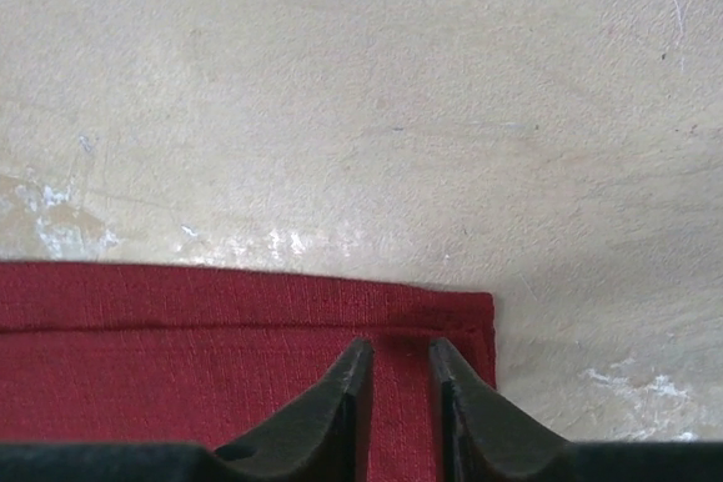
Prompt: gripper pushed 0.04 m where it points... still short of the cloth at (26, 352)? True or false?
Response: false

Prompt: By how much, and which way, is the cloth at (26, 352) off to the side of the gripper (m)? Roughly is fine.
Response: The side offset from the fingertips to the cloth at (26, 352) works out to 0.14 m to the left.

